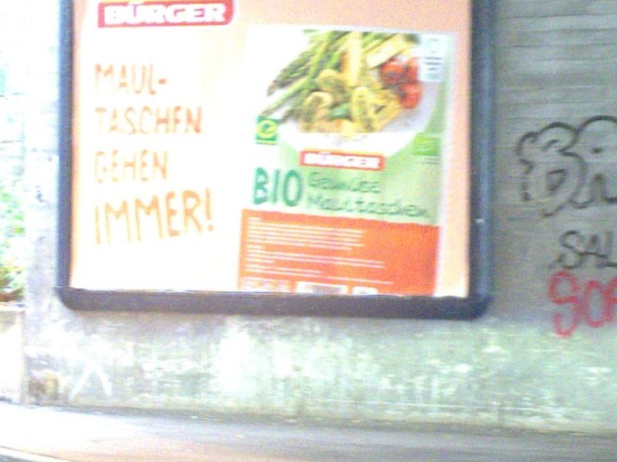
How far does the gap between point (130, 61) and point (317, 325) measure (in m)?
2.67

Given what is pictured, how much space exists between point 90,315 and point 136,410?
35.0 inches

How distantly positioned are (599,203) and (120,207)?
4.17 metres

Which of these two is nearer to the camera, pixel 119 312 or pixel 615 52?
pixel 615 52

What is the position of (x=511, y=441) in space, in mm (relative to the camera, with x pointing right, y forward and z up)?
(1438, 19011, -1483)

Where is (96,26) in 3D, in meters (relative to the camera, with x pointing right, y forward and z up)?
(-1.70, 21.51, 1.63)

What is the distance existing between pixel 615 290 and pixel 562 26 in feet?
6.43

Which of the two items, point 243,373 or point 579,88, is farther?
point 243,373

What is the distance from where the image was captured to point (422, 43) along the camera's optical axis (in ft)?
65.9

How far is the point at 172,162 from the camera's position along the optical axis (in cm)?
2127

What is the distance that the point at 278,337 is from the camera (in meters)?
20.8

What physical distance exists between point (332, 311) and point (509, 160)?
188 cm

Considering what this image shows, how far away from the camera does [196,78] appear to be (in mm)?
21083

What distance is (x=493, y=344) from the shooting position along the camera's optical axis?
19.9 meters

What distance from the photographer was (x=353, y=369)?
20.5 meters

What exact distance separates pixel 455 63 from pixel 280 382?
9.42ft

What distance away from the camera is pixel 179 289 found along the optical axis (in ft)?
69.5

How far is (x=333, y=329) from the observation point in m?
20.5

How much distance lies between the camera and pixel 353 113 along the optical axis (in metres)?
20.4

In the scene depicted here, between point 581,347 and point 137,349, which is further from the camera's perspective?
point 137,349

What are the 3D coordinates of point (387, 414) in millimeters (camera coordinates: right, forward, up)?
(598, 20286, -1378)
